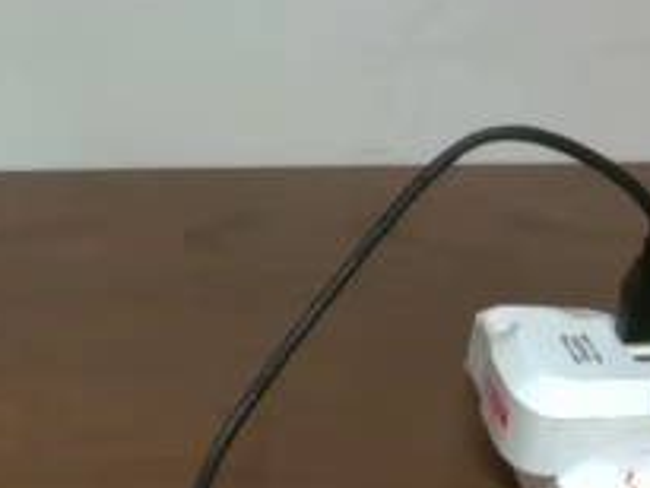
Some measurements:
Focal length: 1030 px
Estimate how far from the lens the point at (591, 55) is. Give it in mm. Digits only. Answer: 630
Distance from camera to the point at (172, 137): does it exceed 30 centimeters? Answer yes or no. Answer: yes
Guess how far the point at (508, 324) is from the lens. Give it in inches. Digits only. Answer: 15.8
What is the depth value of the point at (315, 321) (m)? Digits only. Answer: 0.427
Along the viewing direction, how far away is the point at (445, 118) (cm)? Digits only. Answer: 63.2
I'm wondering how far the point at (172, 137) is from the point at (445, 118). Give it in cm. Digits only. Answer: 15.6
